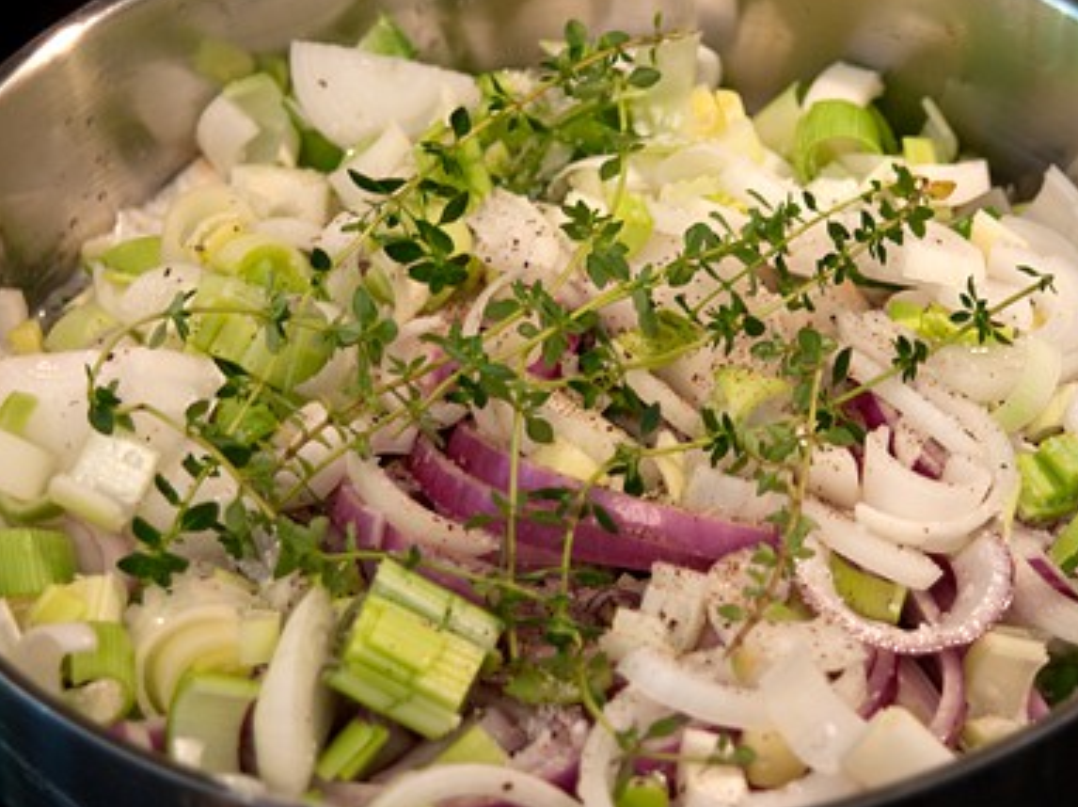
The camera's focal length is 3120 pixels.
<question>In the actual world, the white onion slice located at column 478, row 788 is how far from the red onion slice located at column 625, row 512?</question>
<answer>6.9 cm</answer>
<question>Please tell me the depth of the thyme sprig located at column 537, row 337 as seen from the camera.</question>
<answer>56.2 cm</answer>
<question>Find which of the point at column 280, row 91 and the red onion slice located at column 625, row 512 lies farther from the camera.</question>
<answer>the point at column 280, row 91</answer>
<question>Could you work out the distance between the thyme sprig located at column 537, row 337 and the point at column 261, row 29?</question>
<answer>14.3 cm</answer>
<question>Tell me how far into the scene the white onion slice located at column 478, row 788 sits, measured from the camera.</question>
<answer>50.7 cm</answer>
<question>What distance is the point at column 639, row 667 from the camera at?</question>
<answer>52.6 cm</answer>
